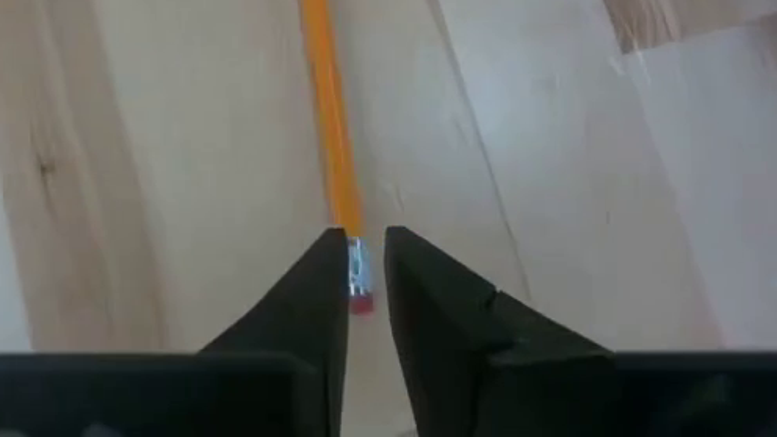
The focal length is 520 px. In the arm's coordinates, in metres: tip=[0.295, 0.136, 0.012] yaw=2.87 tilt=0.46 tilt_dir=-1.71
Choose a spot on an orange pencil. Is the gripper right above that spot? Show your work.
Orange pencil: at (345, 179)
Going straight down, the gripper lands at: (364, 239)
Error right in the picture ≈ -0.005 m
Error up in the picture ≈ 0.015 m
Picture right, in the arm's axes = (cos(yaw), sin(yaw)) = (cos(2.87), sin(2.87)) = (-0.963, 0.268)
Picture up, in the arm's axes = (-sin(yaw), cos(yaw)) = (-0.268, -0.963)
Move = error right × picture right + error up × picture up = -0.005 × (-0.963, 0.268) + 0.015 × (-0.268, -0.963) = (0.001, -0.016) m
Target = tip + move = (0.295, 0.136) + (0.001, -0.016) = (0.296, 0.120) m
Distance to move = √(0.001² + (-0.016)²) = 0.016 m
Lined up (within 0.02 m)? 0.016 < 0.02, so yes
